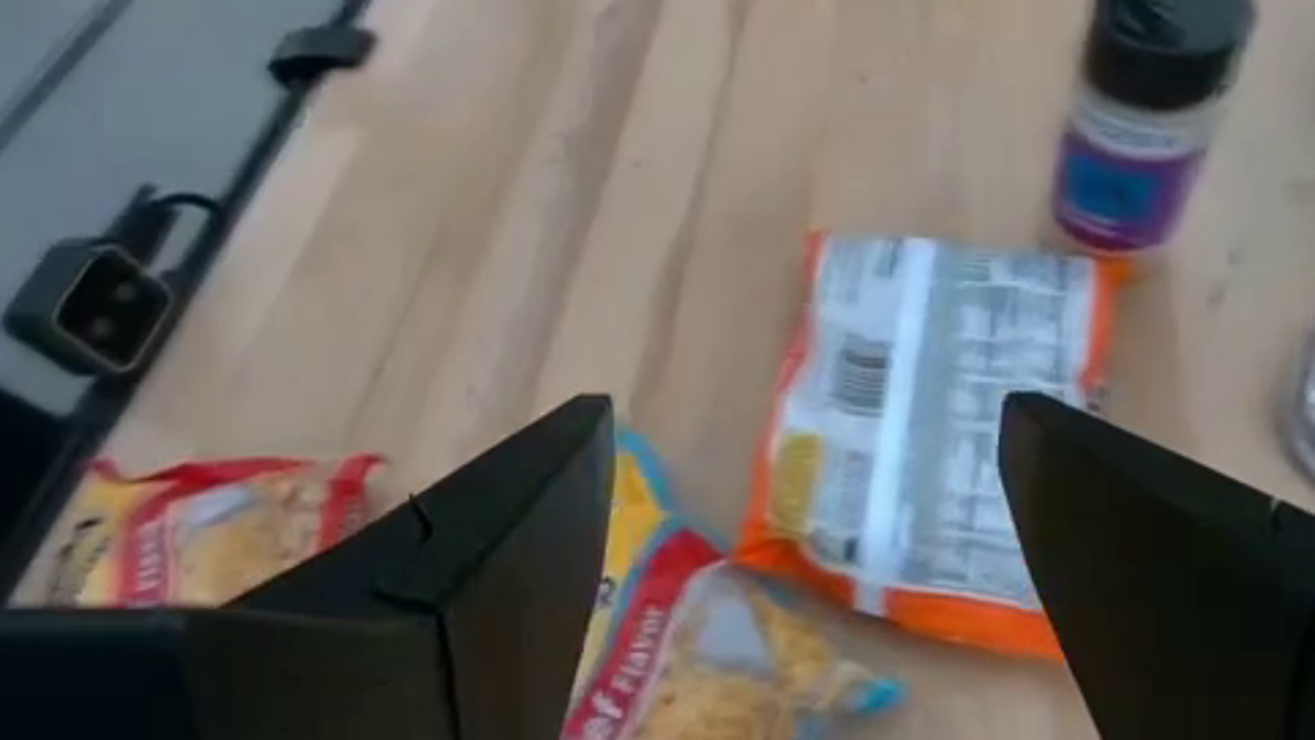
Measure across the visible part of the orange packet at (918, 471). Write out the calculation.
True size ~ 12.9 cm
Edges: (894, 623), (956, 243)
Size in pixels = sqrt((956 - 894)**2 + (623 - 243)**2) = 385 px
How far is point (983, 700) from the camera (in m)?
0.256
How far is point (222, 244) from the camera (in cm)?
41.8
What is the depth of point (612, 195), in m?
0.395
